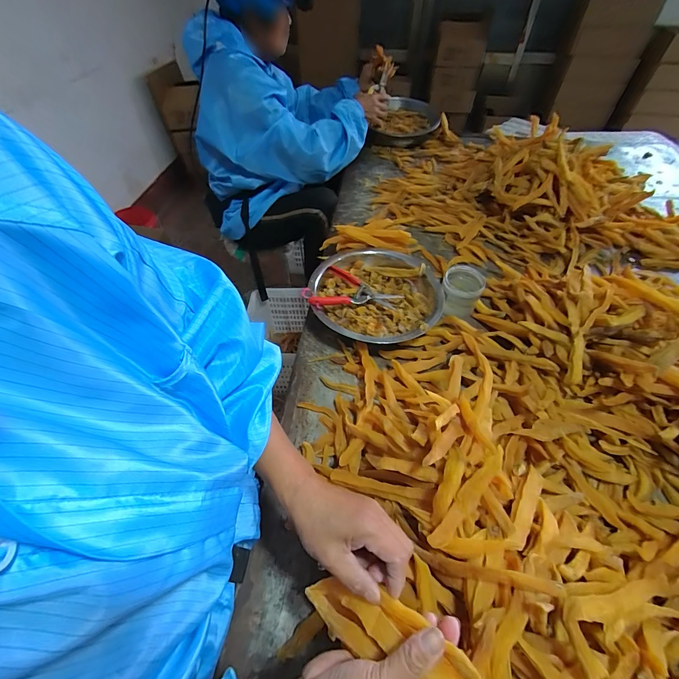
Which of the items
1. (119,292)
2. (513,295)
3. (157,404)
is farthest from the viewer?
(513,295)

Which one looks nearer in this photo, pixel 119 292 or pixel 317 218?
pixel 119 292

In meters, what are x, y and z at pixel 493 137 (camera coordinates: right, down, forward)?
(0.584, -0.765, 1.265)

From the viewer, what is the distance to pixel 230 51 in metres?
0.889

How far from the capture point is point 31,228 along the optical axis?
5.57 inches

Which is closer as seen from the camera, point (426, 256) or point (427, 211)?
point (426, 256)

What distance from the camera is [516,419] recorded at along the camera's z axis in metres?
0.556

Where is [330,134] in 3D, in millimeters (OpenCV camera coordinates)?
(-28, -614, 999)

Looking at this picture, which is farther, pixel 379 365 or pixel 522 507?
pixel 379 365

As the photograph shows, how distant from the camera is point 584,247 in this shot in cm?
92.5

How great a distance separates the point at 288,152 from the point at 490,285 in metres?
0.678

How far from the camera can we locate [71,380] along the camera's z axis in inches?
6.37

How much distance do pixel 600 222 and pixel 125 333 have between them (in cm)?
109.7

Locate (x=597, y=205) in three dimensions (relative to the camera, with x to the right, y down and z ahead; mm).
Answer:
(684, -356, 884)

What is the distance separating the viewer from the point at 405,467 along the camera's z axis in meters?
0.445

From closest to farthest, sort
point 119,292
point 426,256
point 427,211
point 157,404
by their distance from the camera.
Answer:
point 119,292 → point 157,404 → point 426,256 → point 427,211

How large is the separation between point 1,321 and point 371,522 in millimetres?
278

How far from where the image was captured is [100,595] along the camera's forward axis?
0.462ft

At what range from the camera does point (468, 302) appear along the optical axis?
0.723 m

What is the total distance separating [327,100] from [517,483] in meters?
1.312

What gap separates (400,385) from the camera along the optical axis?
0.610 metres

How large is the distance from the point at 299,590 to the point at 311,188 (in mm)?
1047

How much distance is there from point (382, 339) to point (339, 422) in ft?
0.561
